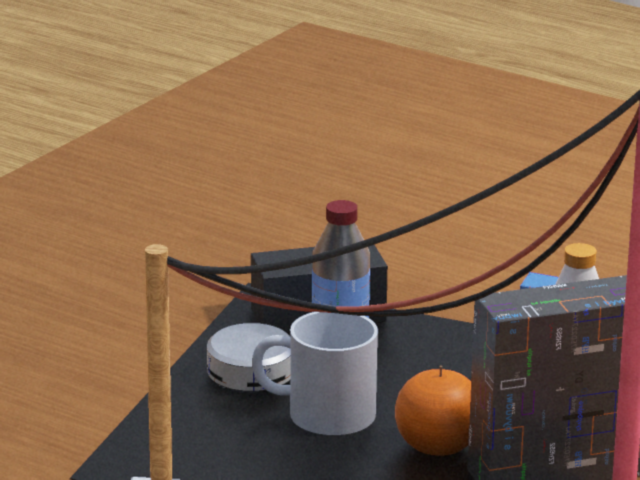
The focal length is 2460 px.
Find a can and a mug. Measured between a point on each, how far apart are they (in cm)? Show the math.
Can: at (238, 355), depth ≈ 234.1 cm
Mug: at (327, 372), depth ≈ 224.8 cm
Gap across the image ≈ 8.5 cm
Depth gap = 234.1 − 224.8 = 9.3 cm
Total distance = √(gap across the image² + depth gap²) = √(8.5² + 9.3²) = 12.6 cm
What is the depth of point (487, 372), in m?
2.137
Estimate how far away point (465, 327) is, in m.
2.473
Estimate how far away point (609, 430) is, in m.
2.184
